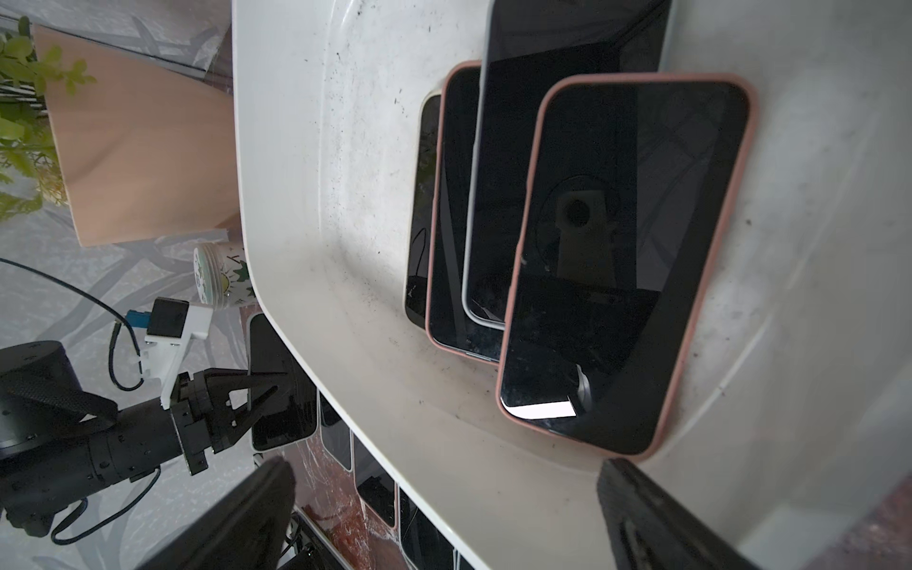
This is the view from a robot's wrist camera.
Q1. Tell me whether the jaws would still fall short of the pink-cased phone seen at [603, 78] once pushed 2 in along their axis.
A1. Yep

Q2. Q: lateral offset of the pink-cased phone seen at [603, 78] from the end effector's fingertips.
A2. Right: 5.9 cm

